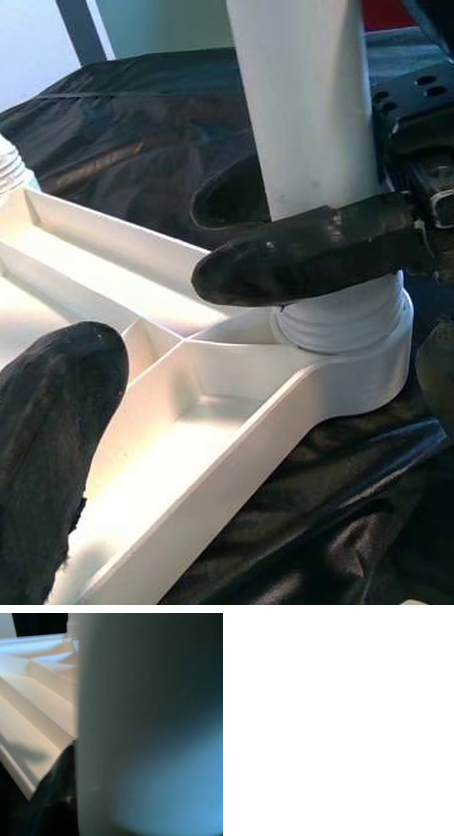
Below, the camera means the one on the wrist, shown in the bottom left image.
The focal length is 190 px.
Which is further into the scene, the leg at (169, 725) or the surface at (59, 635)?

The surface at (59, 635), it's more distant.

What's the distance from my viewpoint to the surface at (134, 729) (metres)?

About 0.056 metres.

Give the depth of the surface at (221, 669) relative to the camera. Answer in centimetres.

4.8 centimetres, roughly.

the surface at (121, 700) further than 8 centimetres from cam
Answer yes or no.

No.

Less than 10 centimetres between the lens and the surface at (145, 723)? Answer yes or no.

Yes.

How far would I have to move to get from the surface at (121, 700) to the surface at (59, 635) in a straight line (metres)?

Just about 0.480 metres.

